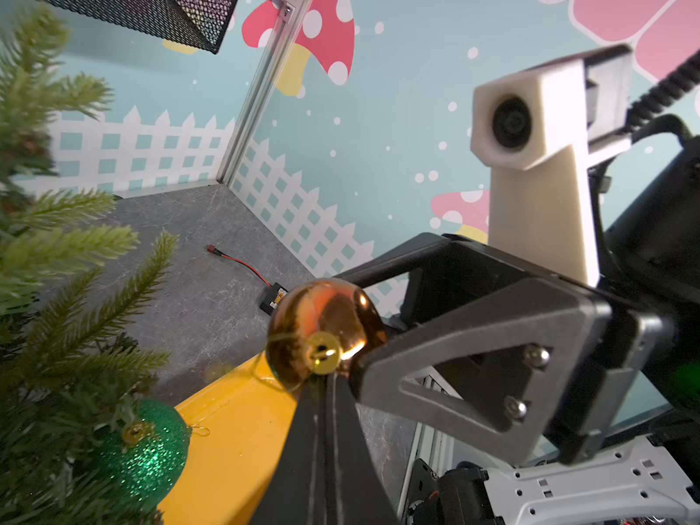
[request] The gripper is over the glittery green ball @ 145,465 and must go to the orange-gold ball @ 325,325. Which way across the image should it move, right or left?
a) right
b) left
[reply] a) right
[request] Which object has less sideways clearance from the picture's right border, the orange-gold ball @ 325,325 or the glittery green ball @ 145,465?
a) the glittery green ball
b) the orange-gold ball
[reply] b) the orange-gold ball
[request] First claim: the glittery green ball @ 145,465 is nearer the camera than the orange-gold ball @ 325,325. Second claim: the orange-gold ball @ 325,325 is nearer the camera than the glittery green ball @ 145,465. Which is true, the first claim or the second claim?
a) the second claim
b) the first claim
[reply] a) the second claim
